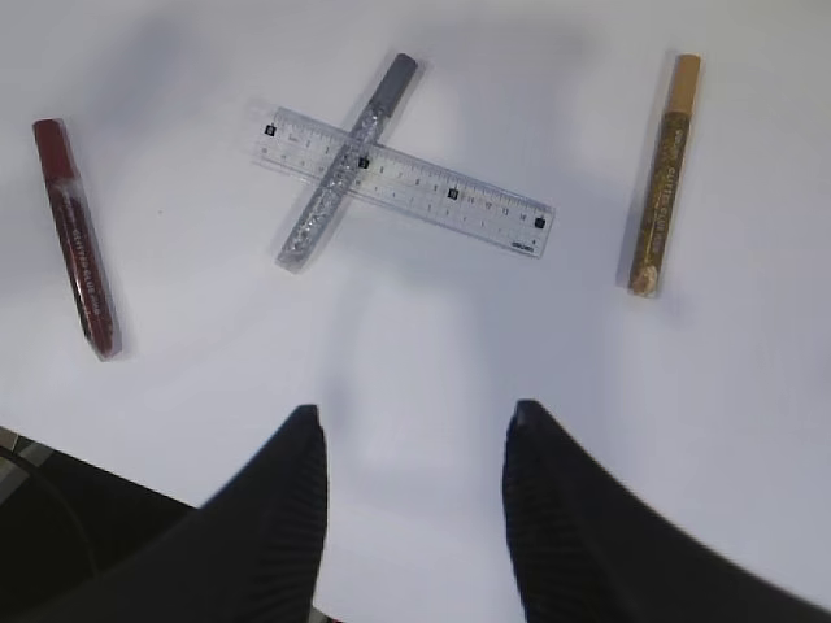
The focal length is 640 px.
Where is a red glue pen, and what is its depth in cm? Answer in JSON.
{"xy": [77, 234], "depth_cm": 33.5}
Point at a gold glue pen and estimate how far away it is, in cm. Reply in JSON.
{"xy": [665, 170], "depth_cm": 33.8}
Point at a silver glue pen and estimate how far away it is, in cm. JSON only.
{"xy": [347, 161], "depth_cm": 34.3}
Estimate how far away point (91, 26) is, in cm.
35.4
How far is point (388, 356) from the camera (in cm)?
34.5
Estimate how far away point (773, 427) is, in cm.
34.3
